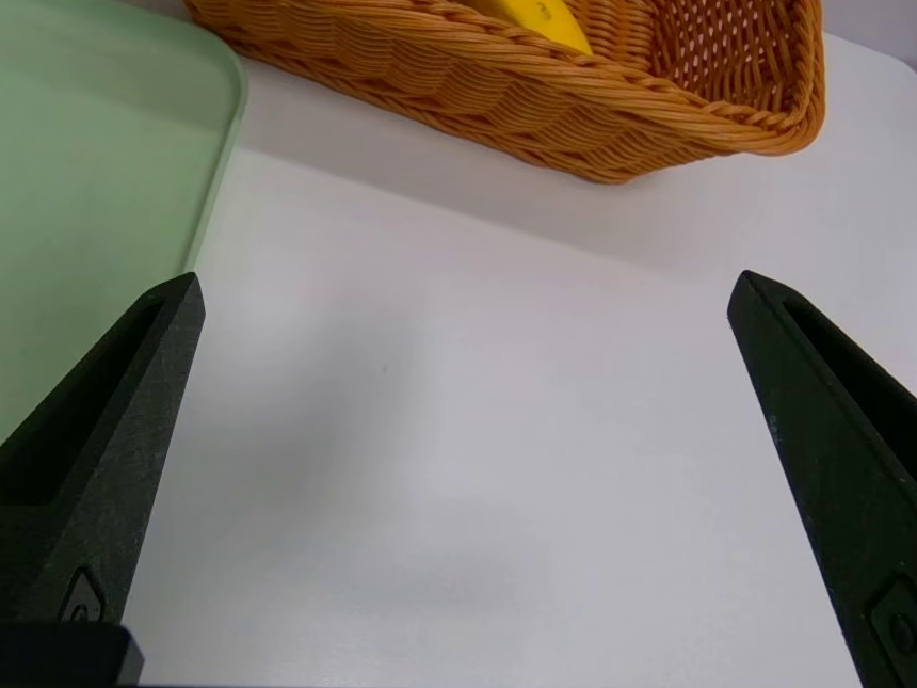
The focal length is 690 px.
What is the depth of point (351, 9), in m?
0.231
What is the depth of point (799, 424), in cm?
9.3
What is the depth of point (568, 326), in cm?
30.4
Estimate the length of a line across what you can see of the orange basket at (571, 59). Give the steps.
Real size ≈ 23.7 cm
Opposite edges: (258, 59), (822, 59)
Size in the image = 822 − 258 = 564 px
